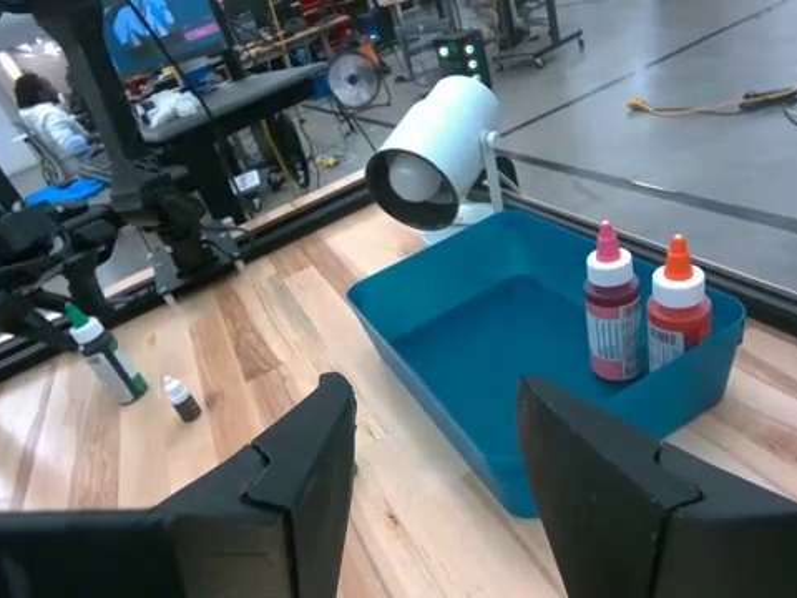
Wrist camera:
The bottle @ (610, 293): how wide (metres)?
About 0.03 metres
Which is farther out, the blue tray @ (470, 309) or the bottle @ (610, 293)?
The blue tray
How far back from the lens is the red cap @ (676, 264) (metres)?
About 0.31 metres
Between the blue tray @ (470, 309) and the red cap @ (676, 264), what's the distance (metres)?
About 0.23 metres
